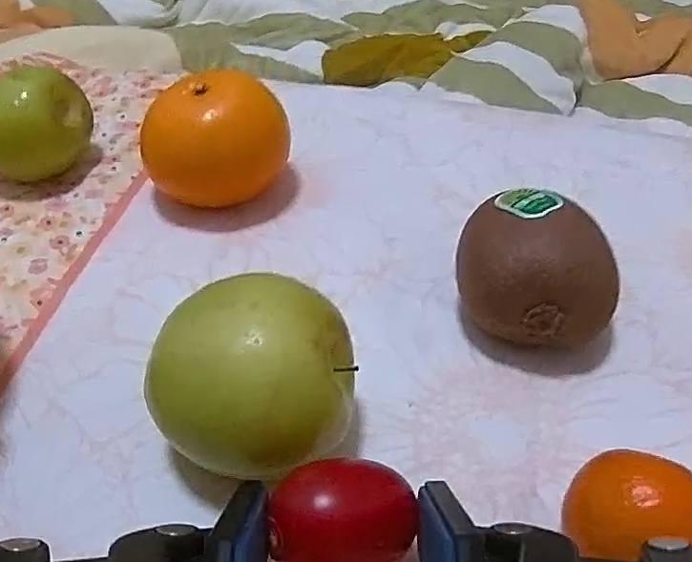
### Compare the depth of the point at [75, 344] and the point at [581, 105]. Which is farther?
point at [581, 105]

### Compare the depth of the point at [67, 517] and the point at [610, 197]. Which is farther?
point at [610, 197]

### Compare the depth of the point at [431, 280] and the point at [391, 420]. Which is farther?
point at [431, 280]

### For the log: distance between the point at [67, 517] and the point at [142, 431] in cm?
3.5

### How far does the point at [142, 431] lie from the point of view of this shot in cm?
20.2

